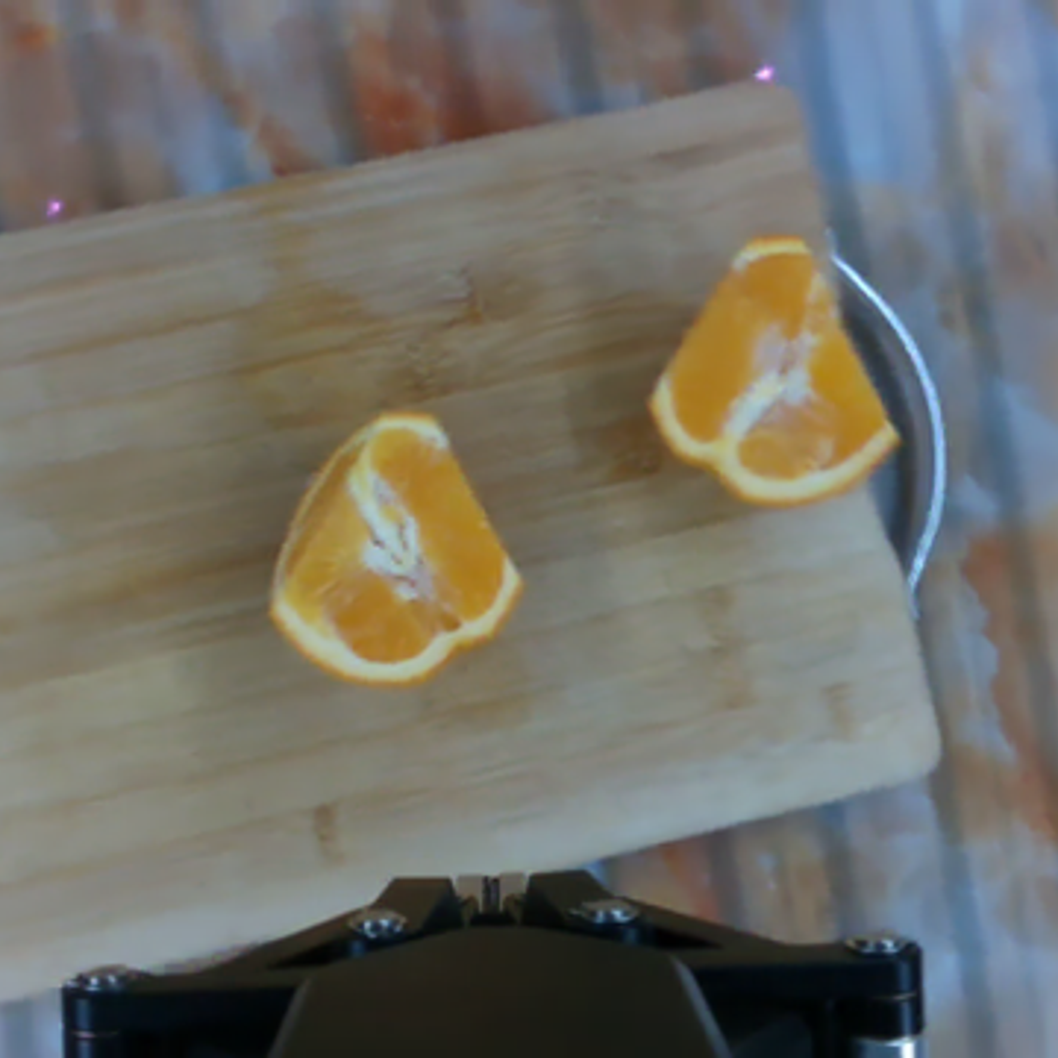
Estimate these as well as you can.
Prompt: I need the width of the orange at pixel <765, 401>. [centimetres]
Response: 6.2 centimetres

